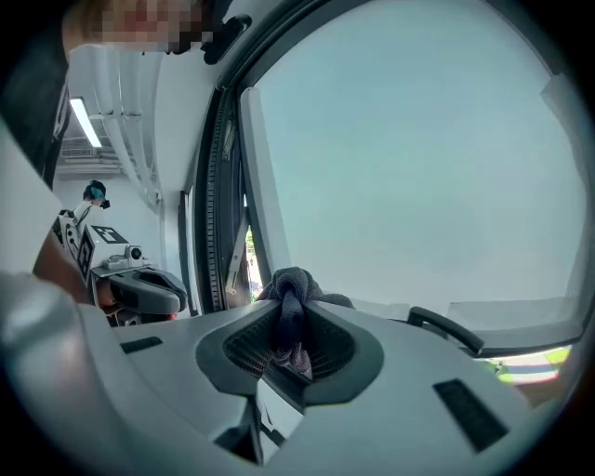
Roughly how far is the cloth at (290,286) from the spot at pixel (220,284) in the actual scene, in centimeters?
I'd say 32.5 centimetres.
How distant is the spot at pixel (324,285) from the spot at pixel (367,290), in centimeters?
10.2 centimetres
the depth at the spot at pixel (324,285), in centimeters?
The camera is 32.1 centimetres from the spot at pixel (324,285).
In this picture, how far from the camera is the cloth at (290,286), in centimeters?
10.3 centimetres.
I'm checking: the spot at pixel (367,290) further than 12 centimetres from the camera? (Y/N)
Y.
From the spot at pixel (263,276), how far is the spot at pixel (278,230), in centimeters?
About 15.9 centimetres apart.
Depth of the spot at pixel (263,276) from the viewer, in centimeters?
About 42.9 centimetres from the camera.
